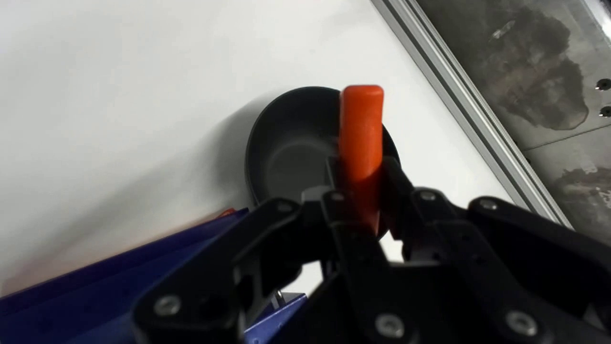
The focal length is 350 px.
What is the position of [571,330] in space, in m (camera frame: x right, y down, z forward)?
(0.052, 0.031, 0.070)

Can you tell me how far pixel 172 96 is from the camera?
1.174 feet

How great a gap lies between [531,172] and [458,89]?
0.622 feet

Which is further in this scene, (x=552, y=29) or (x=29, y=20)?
(x=552, y=29)

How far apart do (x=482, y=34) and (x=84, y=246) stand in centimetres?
56.0

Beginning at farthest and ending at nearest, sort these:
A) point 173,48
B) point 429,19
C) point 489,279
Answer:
point 429,19 → point 173,48 → point 489,279

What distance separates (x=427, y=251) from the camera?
10.5cm

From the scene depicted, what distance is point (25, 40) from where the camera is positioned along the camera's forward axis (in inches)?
12.27

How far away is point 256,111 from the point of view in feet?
1.305

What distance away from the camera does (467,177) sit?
53.8 cm

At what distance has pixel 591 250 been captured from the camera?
0.321ft

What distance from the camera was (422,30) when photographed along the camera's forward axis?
1.733 feet

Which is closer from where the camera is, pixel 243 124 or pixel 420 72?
pixel 243 124

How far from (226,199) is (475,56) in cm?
44.1

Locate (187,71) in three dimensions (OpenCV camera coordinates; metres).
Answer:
(-0.128, -0.109, 0.374)

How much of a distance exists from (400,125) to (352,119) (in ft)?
1.213

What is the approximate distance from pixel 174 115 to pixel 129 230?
0.120 meters

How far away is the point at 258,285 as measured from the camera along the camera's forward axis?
105 millimetres

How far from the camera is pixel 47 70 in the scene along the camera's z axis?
0.312 metres

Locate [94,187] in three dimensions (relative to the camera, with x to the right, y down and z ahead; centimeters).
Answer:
(-18.2, 1.1, 30.0)

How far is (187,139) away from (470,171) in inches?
16.67

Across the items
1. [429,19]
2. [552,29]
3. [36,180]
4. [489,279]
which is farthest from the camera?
[429,19]

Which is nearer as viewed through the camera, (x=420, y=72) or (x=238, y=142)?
(x=238, y=142)
